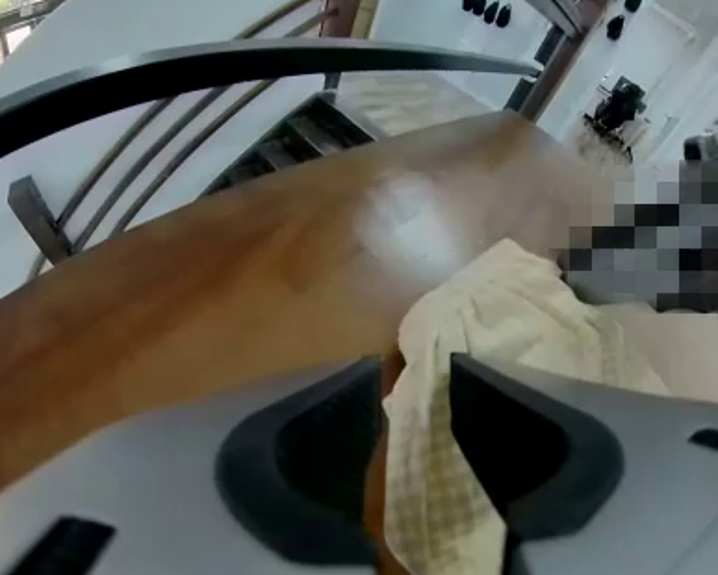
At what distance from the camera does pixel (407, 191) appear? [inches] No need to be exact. ~10 inches
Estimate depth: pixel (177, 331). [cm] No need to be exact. ~16 centimeters
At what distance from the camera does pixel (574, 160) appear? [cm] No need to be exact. ~41 centimeters
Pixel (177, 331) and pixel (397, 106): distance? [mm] ~2414 millimeters
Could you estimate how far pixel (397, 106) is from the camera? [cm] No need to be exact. ~199 centimeters
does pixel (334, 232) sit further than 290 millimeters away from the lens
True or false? False
